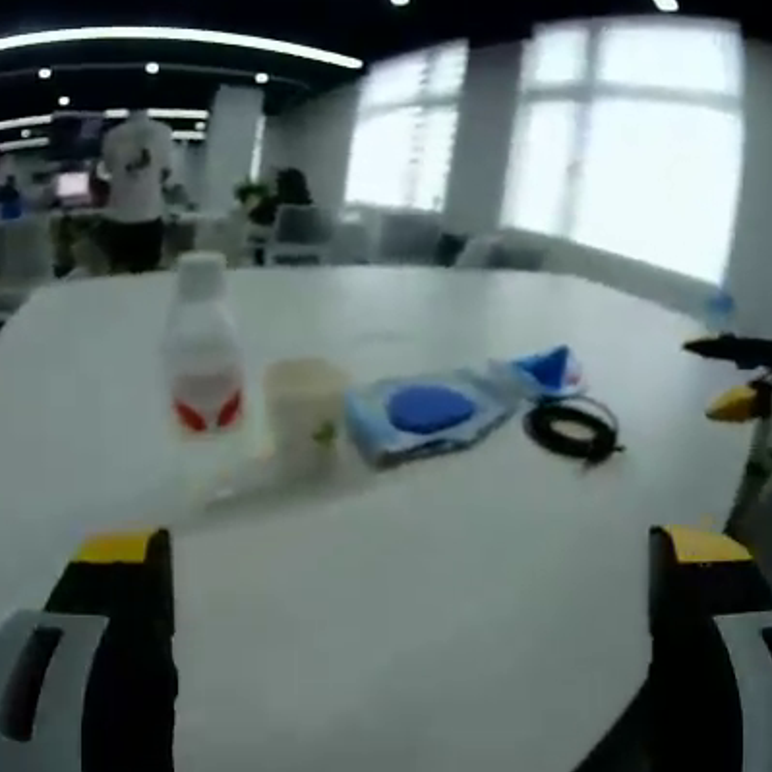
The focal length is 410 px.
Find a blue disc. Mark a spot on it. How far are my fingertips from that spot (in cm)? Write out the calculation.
Where the fingertips would meet: at (399, 518), depth ≈ 12.4 cm
Blue disc: at (418, 409), depth ≈ 43.9 cm
Forward = object depth − fingertip depth = 43.9 − 12.4 = 31.5 cm
Right of the fingertips ≈ 1.5 cm
Down from the fingertips ≈ 0.2 cm
Distance = √(forward² + right² + down²) = √(31.5² + 1.5² + 0.2²) = 31.5 cm
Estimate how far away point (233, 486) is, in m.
0.29
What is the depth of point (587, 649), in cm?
18.7
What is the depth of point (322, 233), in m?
2.90
